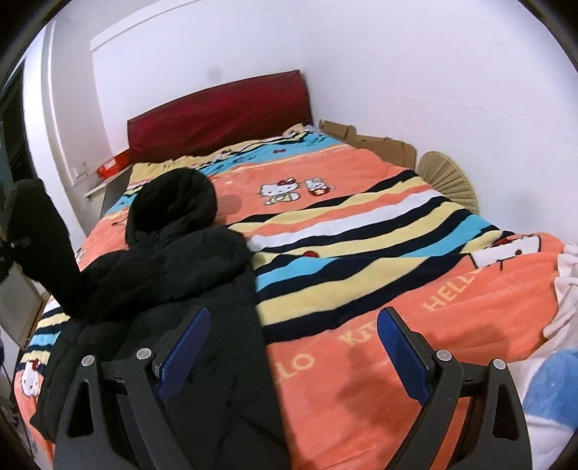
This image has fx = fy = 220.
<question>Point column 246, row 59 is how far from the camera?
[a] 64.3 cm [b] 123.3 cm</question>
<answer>[b] 123.3 cm</answer>
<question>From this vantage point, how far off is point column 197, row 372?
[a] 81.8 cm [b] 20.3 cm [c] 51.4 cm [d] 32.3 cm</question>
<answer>[b] 20.3 cm</answer>
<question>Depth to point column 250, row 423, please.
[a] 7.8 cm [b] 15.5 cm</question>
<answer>[b] 15.5 cm</answer>
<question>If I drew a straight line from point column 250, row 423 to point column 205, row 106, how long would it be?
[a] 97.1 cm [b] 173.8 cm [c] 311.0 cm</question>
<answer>[b] 173.8 cm</answer>
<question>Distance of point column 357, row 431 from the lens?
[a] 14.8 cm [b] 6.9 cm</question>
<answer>[a] 14.8 cm</answer>
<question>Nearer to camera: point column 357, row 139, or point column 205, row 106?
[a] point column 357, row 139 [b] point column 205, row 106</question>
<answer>[a] point column 357, row 139</answer>
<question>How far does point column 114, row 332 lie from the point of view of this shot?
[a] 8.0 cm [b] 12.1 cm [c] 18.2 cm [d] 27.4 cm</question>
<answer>[d] 27.4 cm</answer>
